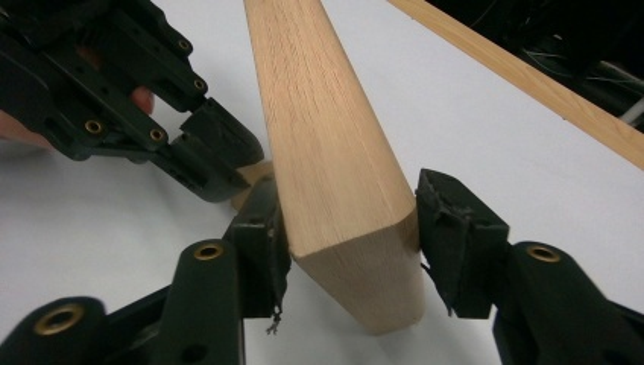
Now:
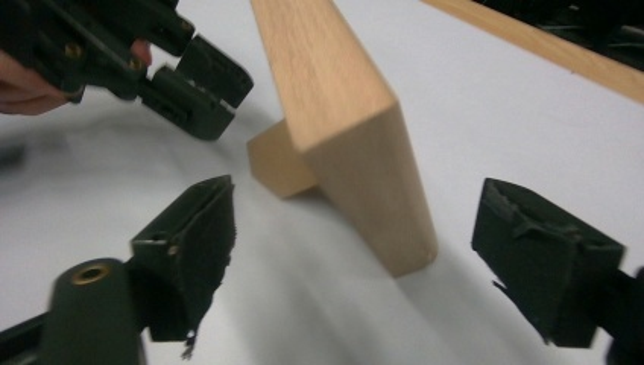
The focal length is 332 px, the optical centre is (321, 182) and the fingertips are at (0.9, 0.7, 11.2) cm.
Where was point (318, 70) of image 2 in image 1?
[323, 148]
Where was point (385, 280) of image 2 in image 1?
[366, 337]
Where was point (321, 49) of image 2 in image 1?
[328, 118]
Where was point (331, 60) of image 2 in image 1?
[340, 134]
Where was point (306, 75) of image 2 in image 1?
[308, 149]
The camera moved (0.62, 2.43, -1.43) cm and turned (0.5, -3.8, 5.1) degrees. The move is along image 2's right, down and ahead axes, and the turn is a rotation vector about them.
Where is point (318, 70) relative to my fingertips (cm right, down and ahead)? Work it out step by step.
Match in image 1: (323, 148)
Lens distortion: small
With the camera's turn undone = (323, 148) rotated by (-0.5, 3.8, -5.1) degrees = (342, 150)
Shift in y = 150 - 70 = 80 px
Pixels from centre = 150 - 182 = -32 px
Depth = (focal length * move down - pixels from centre * move ahead) / shift = (332 * 2.43 - (-32) * (-1.43)) / 80 = (806.76 - 45.76) / 80 = 761 / 80 = 9.5 cm
Right of the camera = (x - centre x) * depth / focal length = (318 - 321) * 9.5 / 332 = -0.1 cm
Down from the camera = (y - centre y) * depth / focal length = (70 - 182) * 9.5 / 332 = -3.2 cm
Offset = (right, down, depth) - fingertips = (-0.1, -3.2, 9.5) - (0.9, 0.7, 11.2) = (-1.0, -3.9, -1.7) cm
Is that point where the fingertips would close? no
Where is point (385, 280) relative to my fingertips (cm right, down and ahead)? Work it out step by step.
Match in image 1: (366, 337)
Lens distortion: small
With the camera's turn undone = (366, 337) rotated by (-0.5, 3.8, -5.1) degrees = (403, 337)
Shift in y = 337 - 280 = 57 px
Pixels from centre = 337 - 182 = 155 px
Depth = (focal length * move down - pixels from centre * move ahead) / shift = (332 * 2.43 - 155 * (-1.43)) / 57 = (806.76 - (-221.65)) / 57 = 1028.41 / 57 = 18.0 cm
Right of the camera = (x - centre x) * depth / focal length = (385 - 321) * 18.0 / 332 = 3.5 cm
Down from the camera = (y - centre y) * depth / focal length = (280 - 182) * 18.0 / 332 = 5.3 cm
Offset = (right, down, depth) - fingertips = (3.5, 5.3, 18.0) - (0.9, 0.7, 11.2) = (2.6, 4.6, 6.8) cm
Is that point where the fingertips would close? no
